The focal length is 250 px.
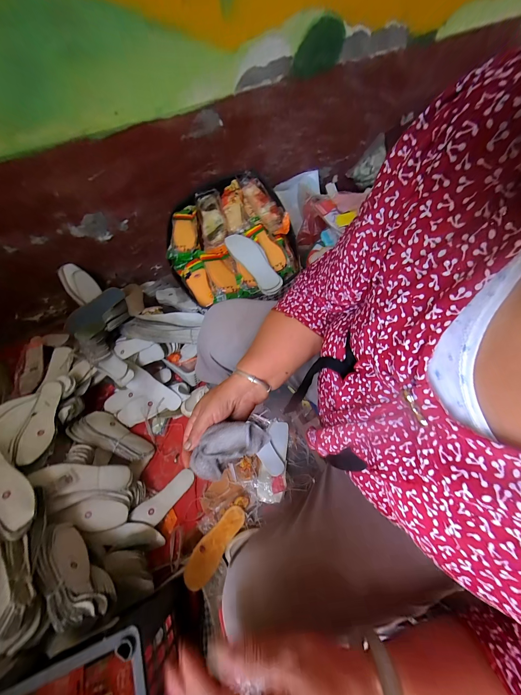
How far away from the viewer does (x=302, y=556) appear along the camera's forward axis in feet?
0.889

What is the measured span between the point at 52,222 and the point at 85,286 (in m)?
0.209

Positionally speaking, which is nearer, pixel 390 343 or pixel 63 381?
pixel 390 343

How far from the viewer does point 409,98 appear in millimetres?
1083

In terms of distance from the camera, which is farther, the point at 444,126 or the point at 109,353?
the point at 109,353

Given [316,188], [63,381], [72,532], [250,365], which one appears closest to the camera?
[250,365]

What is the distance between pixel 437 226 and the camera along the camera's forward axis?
0.169 metres

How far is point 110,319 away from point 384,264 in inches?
32.37

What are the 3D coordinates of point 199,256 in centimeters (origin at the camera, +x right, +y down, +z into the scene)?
(-17.5, -26.3, 70.7)

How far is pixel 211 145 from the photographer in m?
0.837

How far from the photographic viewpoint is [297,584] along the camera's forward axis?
24.7 cm

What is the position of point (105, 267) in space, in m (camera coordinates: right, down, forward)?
(-0.604, -0.311, 0.957)

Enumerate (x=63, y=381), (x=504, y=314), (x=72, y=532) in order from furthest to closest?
(x=63, y=381), (x=72, y=532), (x=504, y=314)

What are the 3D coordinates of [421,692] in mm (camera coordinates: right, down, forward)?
(123, 263, 187)

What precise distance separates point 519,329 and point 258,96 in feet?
3.368

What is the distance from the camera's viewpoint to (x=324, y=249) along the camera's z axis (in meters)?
0.710

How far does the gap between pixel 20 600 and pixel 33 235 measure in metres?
0.909

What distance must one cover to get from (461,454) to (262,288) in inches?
20.02

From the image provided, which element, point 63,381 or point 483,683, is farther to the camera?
point 63,381

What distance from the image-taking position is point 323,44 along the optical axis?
739mm

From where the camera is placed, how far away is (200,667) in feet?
0.570

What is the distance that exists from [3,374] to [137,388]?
0.593 m

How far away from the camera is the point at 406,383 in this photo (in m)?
0.191
